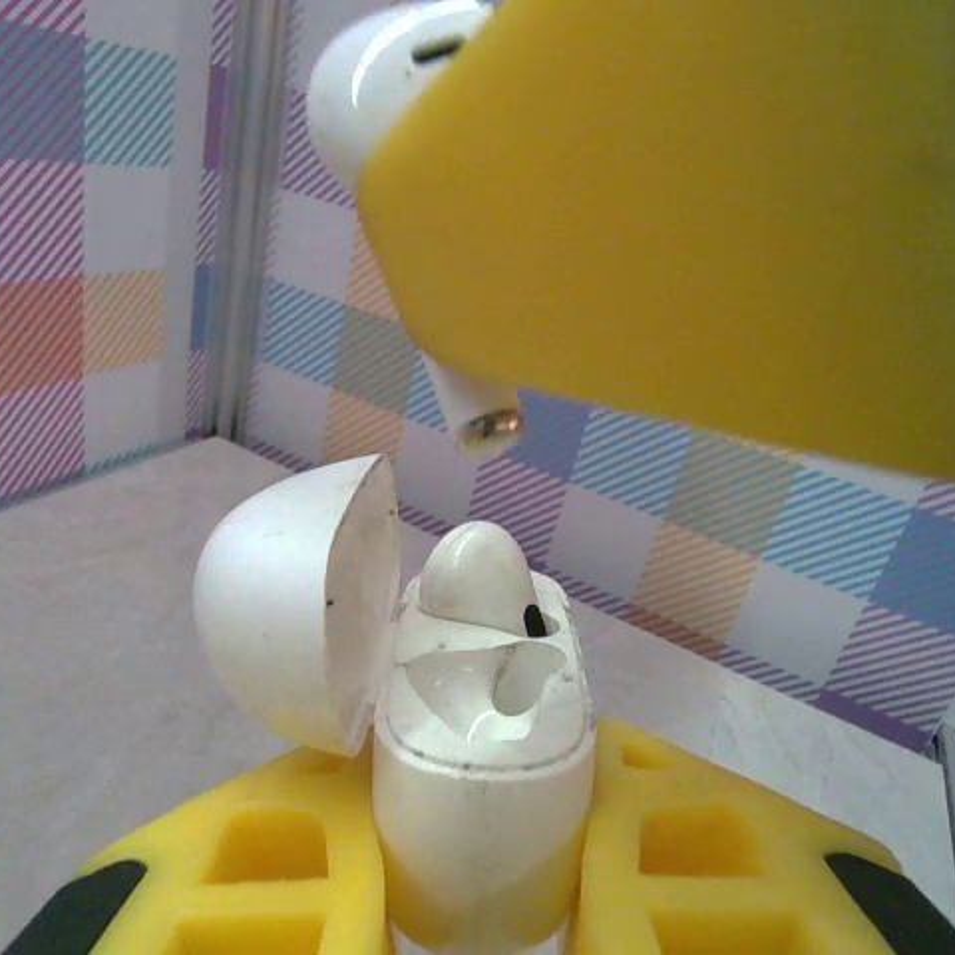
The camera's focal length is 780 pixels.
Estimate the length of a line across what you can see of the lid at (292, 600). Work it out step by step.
True span: about 2.7 cm
Edge pixels: (267, 725), (320, 468)
Span in the image = sqrt((320 - 267)^2 + (725 - 468)^2) = 262 px
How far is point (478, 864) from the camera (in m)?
0.06
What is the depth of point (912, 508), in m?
0.59
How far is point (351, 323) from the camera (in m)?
0.76
